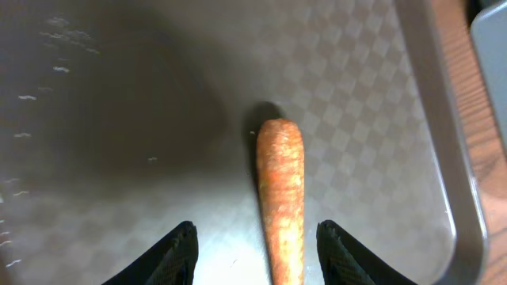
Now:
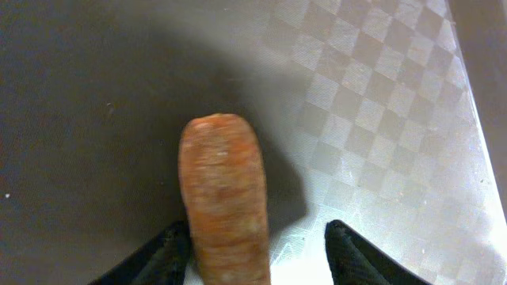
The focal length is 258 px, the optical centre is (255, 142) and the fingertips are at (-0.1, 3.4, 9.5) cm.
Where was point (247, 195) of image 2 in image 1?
[296, 163]
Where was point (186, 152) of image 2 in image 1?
[266, 136]
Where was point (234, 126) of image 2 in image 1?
[291, 124]
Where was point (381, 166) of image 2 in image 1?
[367, 165]
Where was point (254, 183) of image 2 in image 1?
[300, 156]
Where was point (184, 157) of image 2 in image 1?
[264, 139]
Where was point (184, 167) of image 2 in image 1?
[263, 144]
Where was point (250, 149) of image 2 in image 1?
[299, 138]
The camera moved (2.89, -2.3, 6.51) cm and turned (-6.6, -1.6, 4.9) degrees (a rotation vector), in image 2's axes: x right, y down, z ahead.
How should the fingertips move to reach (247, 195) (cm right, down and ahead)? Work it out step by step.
Same point in image 1: (296, 163)
Lens distortion: small
Without the rotation = (296, 163) rotated by (6.6, 1.6, -4.9) degrees = (304, 129)
Disparity in y = 129 - 195 = -66 px
Pixels from centre = 129 - 142 = -13 px
Depth = (focal length * move down - pixels from centre * move ahead) / disparity = (258 * (-2.3) - (-13) * 6.51) / (-66) = (-593.4 - (-84.63)) / (-66) = -508.77 / (-66) = 7.7 cm
Right of the camera = (x - centre x) * depth / focal length = (247 - 255) * 7.7 / 258 = -0.2 cm
Down from the camera = (y - centre y) * depth / focal length = (195 - 142) * 7.7 / 258 = 1.6 cm
Offset = (right, down, depth) - fingertips = (-0.2, 1.6, 7.7) - (-0.1, 3.4, 9.5) = (-0.1, -1.8, -1.8) cm
Between the fingers? no
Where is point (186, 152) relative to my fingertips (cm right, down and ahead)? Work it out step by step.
Same point in image 1: (266, 136)
Lens distortion: small
Without the rotation = (266, 136) rotated by (6.6, 1.6, -4.9) degrees = (272, 105)
Disparity in x = 272 - 186 = 86 px
Pixels from centre = 272 - 255 = 17 px
Depth = (focal length * move right - pixels from centre * move ahead) / disparity = (258 * 2.89 - 17 * 6.51) / 86 = (745.62 - 110.67) / 86 = 634.95 / 86 = 7.4 cm
Right of the camera = (x - centre x) * depth / focal length = (186 - 255) * 7.4 / 258 = -2.0 cm
Down from the camera = (y - centre y) * depth / focal length = (152 - 142) * 7.4 / 258 = 0.3 cm
Offset = (right, down, depth) - fingertips = (-2.0, 0.3, 7.4) - (-0.1, 3.4, 9.5) = (-1.9, -3.1, -2.1) cm
Between the fingers? no
